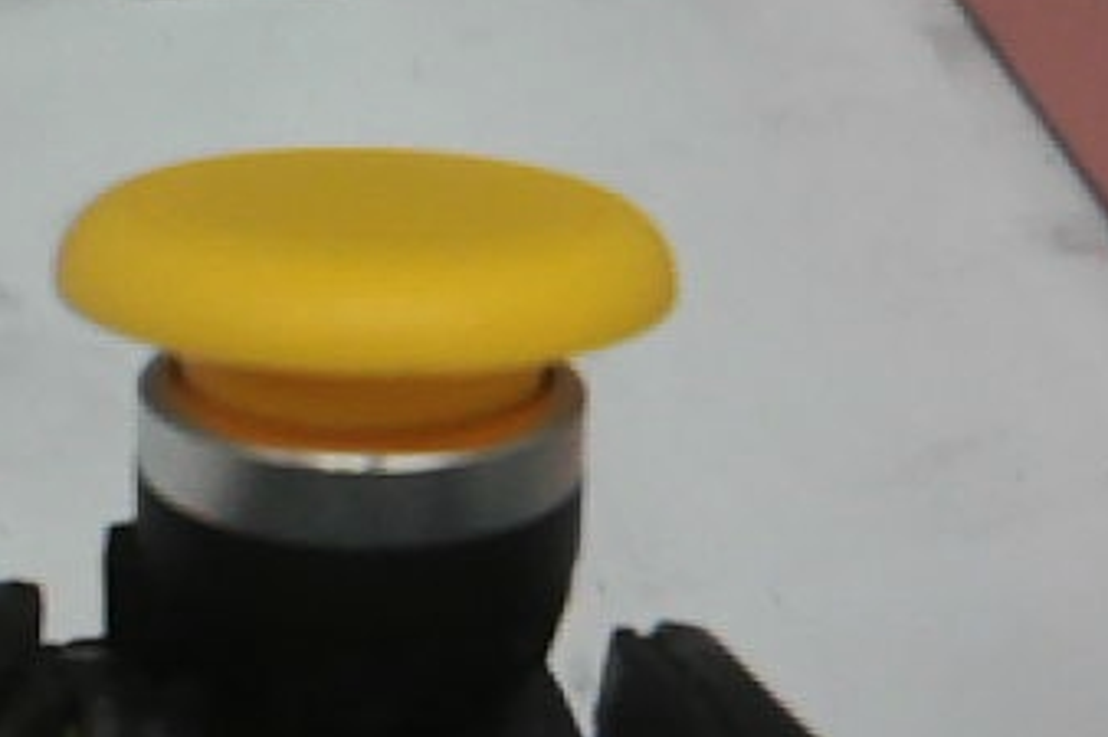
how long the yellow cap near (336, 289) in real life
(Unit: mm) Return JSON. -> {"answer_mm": 41}
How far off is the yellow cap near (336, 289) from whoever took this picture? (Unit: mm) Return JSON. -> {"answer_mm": 98}
